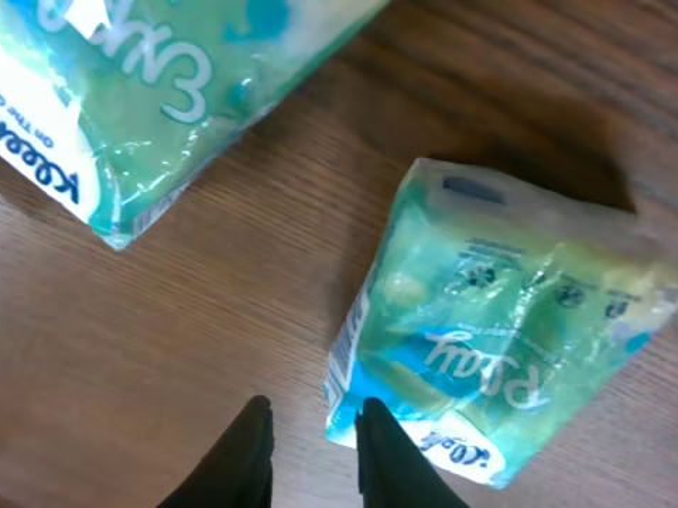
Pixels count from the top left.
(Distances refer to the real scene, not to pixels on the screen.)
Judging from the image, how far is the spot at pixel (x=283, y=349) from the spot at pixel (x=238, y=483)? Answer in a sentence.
My estimate is 3.2 inches.
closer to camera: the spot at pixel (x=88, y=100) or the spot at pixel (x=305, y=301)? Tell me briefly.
The spot at pixel (x=88, y=100).
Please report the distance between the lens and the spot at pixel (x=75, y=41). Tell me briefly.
2.6 inches, roughly.
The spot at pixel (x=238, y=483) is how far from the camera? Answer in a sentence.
I'd say 2.4 inches.
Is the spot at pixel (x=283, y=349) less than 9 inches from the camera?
yes
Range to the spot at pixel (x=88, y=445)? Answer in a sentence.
It's roughly 7.7 inches from the lens.
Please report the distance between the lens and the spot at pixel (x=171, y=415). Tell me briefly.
Roughly 6.8 inches.
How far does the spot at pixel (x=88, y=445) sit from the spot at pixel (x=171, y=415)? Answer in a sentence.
The distance is about 2.2 inches.
